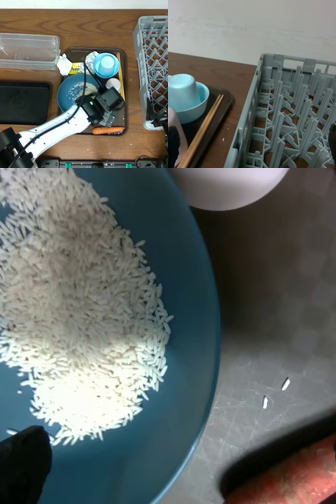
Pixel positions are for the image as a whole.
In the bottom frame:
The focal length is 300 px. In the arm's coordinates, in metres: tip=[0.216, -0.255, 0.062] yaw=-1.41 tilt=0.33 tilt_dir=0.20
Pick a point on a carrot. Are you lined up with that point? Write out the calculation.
Carrot: at (311, 468)
Spot straight below the gripper: (191, 406)
Error right in the picture ≈ 0.059 m
Error up in the picture ≈ -0.036 m
Picture right, in the arm's axes = (cos(yaw), sin(yaw)) = (cos(-1.41), sin(-1.41)) = (0.160, -0.987)
Picture up, in the arm's axes = (-sin(yaw), cos(yaw)) = (0.987, 0.160)
Move = error right · picture right + error up · picture up = 0.059 · (0.160, -0.987) + (-0.036) · (0.987, 0.160) = (-0.026, -0.064) m
Goal = tip + move = (0.216, -0.255) + (-0.026, -0.064) = (0.190, -0.319) m
Length of the move = √((-0.026)² + (-0.064)²) = 0.069 m
Lined up (within 0.02 m)? 0.069 ≥ 0.02, so no
